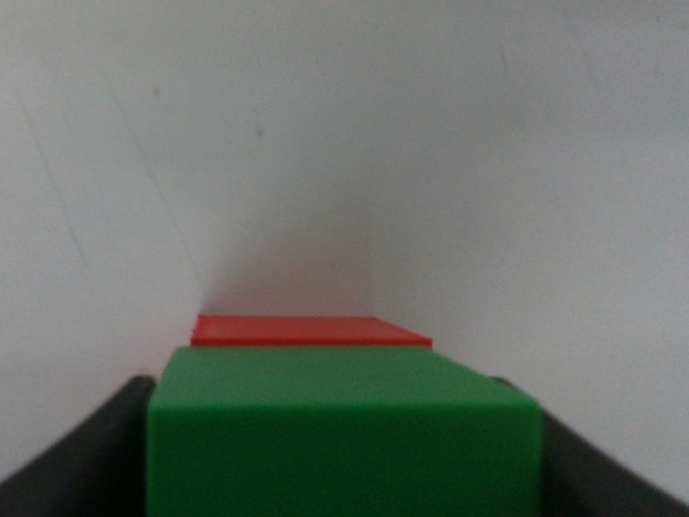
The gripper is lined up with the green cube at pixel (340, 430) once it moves 3 millimeters right and 21 millimeters up.
